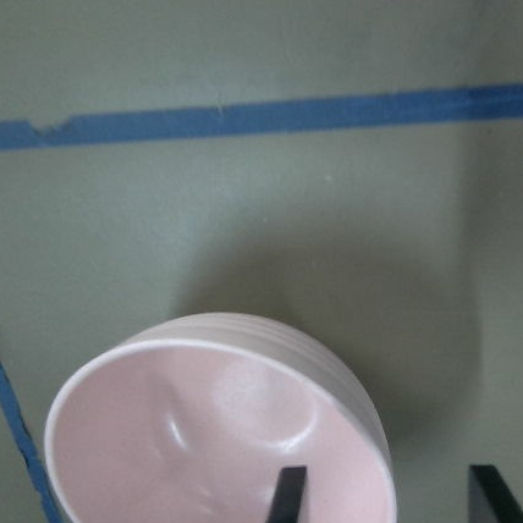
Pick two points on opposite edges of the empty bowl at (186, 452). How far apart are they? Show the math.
Real size ≈ 11.3 cm
Opposite edges: (45, 430), (390, 460)
Apparent size = √((390 - 45)² + (460 - 430)²) = 346 px
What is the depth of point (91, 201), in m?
0.21
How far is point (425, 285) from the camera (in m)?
0.20
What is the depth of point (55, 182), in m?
0.21
